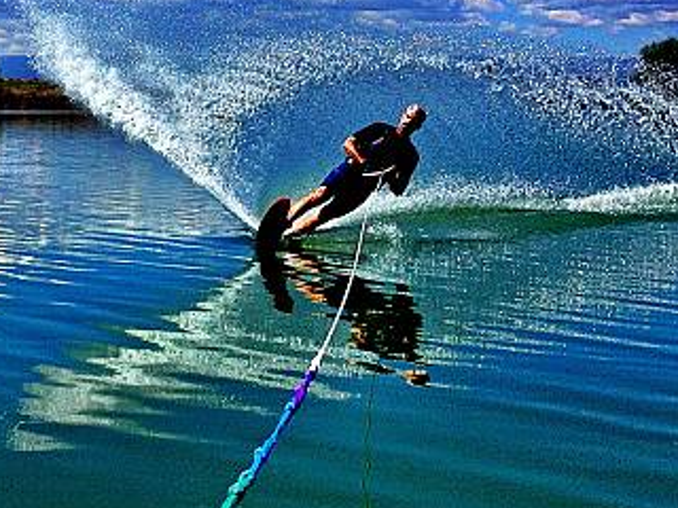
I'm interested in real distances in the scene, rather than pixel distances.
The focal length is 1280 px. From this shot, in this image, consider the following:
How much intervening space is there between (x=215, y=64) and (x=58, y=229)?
3486mm

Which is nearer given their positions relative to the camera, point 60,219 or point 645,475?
point 645,475

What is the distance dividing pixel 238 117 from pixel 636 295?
7490mm

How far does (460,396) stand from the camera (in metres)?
7.25

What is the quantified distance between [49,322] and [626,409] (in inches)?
179

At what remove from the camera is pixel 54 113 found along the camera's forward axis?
65.4 metres

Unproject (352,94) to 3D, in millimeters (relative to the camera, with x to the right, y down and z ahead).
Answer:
(196, -2281, 18245)

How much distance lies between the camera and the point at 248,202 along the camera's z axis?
54.4 feet

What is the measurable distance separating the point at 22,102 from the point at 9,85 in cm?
818

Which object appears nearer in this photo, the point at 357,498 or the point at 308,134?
the point at 357,498

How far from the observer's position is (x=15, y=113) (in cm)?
6542

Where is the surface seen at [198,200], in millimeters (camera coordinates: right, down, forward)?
(-2117, -819, 19573)

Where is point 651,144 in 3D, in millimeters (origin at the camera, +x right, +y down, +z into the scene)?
(5708, -1993, 22994)

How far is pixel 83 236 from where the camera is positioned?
14.9 metres

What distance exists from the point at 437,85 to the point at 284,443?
14.2 m

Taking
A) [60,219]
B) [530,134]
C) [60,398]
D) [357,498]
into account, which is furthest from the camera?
[530,134]

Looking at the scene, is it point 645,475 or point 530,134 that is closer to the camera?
point 645,475

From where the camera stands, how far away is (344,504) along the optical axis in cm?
545

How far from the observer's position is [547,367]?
7.98 metres

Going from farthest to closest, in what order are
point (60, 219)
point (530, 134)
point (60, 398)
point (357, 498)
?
point (530, 134) → point (60, 219) → point (60, 398) → point (357, 498)

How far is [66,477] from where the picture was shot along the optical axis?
5.87 m

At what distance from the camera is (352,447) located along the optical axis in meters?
6.26

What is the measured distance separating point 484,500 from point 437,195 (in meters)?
12.8
